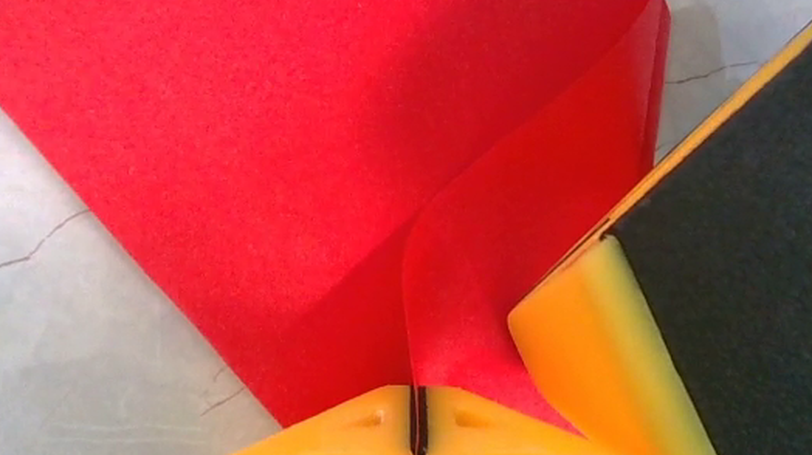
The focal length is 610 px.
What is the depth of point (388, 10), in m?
0.092
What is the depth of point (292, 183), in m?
0.087
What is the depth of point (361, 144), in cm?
9.0
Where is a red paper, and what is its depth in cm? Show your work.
Position in the image: (338, 59)
Edges: (14, 119), (654, 119)
Size in pixels = 654 - 14 = 640 px
Real size ≈ 9.9 cm
Distance = focal length × real size / size in pixels = 610 × 9.9 / 640 = 9.4 cm
